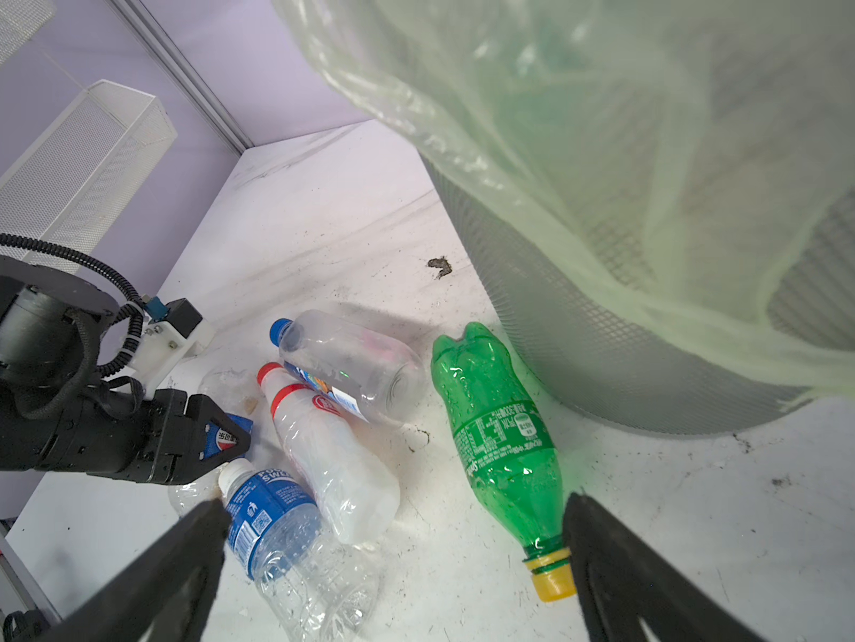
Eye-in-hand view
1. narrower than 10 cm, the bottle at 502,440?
yep
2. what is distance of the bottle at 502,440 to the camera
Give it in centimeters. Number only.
22.0
